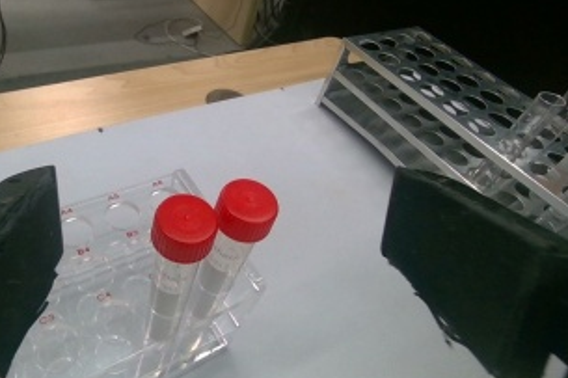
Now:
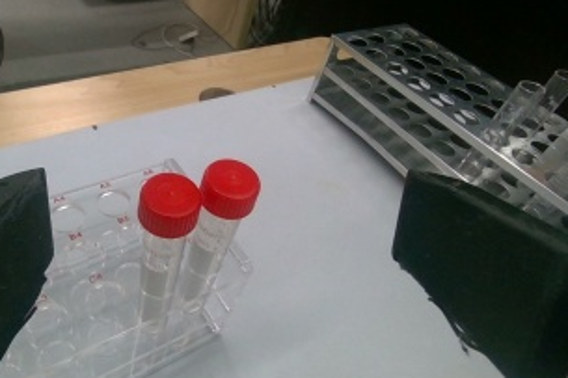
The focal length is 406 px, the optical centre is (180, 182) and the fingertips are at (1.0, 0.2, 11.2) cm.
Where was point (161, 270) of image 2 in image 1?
[172, 292]
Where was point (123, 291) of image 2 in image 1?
[132, 308]
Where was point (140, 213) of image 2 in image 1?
[154, 236]
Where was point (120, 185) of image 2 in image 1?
[128, 196]
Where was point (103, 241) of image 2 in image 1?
[110, 251]
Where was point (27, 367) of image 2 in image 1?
out of view
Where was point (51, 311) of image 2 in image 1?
[58, 331]
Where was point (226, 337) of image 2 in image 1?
[234, 352]
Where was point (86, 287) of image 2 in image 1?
[94, 303]
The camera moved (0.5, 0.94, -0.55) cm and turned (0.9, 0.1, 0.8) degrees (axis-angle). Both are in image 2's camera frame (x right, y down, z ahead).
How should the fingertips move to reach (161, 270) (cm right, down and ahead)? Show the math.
In image 1: (172, 292)
Lens distortion: small
Without the rotation = (172, 292) rotated by (-0.9, -0.1, -0.8) degrees = (173, 299)
Parallax in y = 299 - 270 = 29 px
Pixels from centre = 299 - 182 = 117 px
Depth = (focal length · move down - pixels from centre · move ahead) / parallax = (406 · 0.94 - 117 · (-0.55)) / 29 = (381.64 - (-64.35)) / 29 = 445.99 / 29 = 15.4 cm
Right of the camera = (x - centre x) · depth / focal length = (161 - 180) · 15.4 / 406 = -0.7 cm
Down from the camera = (y - centre y) · depth / focal length = (270 - 182) · 15.4 / 406 = 3.3 cm
Offset = (right, down, depth) - fingertips = (-0.7, 3.3, 15.4) - (1.0, 0.2, 11.2) = (-1.7, 3.1, 4.2) cm
Is that point where the fingertips would close? no
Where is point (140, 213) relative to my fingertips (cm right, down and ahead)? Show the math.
In image 1: (154, 236)
Lens distortion: small
Without the rotation = (154, 236) rotated by (-0.9, -0.1, -0.8) degrees = (154, 243)
Parallax in y = 243 - 213 = 30 px
Pixels from centre = 243 - 182 = 61 px
Depth = (focal length · move down - pixels from centre · move ahead) / parallax = (406 · 0.94 - 61 · (-0.55)) / 30 = (381.64 - (-33.55)) / 30 = 415.19 / 30 = 13.8 cm
Right of the camera = (x - centre x) · depth / focal length = (140 - 180) · 13.8 / 406 = -1.4 cm
Down from the camera = (y - centre y) · depth / focal length = (213 - 182) · 13.8 / 406 = 1.1 cm
Offset = (right, down, depth) - fingertips = (-1.4, 1.1, 13.8) - (1.0, 0.2, 11.2) = (-2.4, 0.9, 2.6) cm
Is that point where the fingertips would close? no
